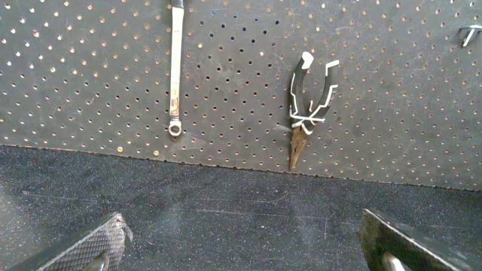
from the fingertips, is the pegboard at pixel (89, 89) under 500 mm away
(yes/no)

Yes

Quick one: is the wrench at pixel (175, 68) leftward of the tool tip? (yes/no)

Yes

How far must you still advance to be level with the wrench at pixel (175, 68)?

Around 244 mm to go.

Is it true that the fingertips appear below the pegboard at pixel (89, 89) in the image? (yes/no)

Yes.

